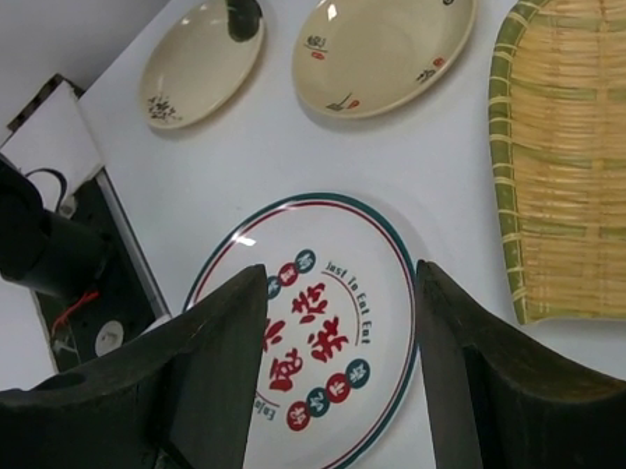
Q1. Work out how far the surface at [9, 84] is from the camera's viewpoint.
A1. 659 mm.

Q2. Which sits in front relative to the camera, the surface at [255, 198] or the surface at [266, 415]?
A2. The surface at [266, 415].

Q3. What is the Euclidean distance between the surface at [9, 84] and the surface at [255, 198]?
A3. 416 mm.

Q4. Has the surface at [595, 170] got more than 100 mm of space between it and the camera? Write 1 for yes and 0 for no.
A4. 1

Q5. Let me check the distance from the surface at [389, 411] to the surface at [41, 373].
A5. 336 mm.

